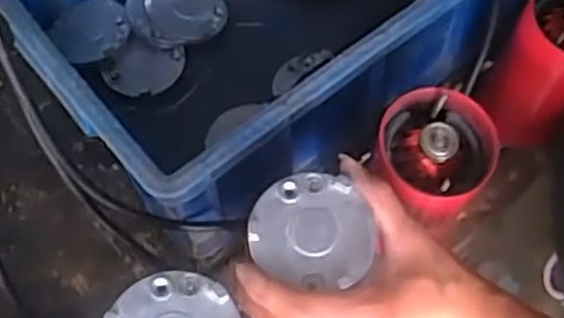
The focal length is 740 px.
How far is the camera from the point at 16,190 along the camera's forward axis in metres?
0.637

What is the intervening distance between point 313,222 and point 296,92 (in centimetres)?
10.8

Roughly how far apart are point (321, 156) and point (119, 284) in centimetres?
19.8

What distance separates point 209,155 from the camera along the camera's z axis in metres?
0.488

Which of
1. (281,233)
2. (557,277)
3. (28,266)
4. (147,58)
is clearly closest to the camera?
(281,233)

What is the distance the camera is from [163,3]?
0.685m

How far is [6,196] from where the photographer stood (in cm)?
63.5

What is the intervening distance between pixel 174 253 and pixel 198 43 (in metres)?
0.203

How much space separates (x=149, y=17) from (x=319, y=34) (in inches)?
6.25

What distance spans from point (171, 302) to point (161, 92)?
0.287m

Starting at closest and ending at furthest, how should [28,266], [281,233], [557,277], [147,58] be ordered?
[281,233] < [557,277] < [28,266] < [147,58]

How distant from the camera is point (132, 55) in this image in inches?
26.80

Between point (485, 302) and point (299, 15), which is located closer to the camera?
point (485, 302)

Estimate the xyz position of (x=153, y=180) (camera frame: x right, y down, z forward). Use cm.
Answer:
(-8.2, 1.4, 47.9)

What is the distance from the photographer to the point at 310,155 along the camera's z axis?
0.636 metres

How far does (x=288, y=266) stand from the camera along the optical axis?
42.3cm

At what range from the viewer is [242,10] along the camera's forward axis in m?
0.713

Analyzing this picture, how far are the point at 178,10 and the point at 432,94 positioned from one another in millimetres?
293

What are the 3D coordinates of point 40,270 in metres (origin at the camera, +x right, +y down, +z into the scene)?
(-0.194, 0.089, 0.610)

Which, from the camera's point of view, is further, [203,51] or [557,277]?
[203,51]

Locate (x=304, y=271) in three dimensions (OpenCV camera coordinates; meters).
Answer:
(0.013, 0.064, 0.422)

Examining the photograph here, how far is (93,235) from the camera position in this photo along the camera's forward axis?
0.624m

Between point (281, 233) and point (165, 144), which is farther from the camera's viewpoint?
point (165, 144)
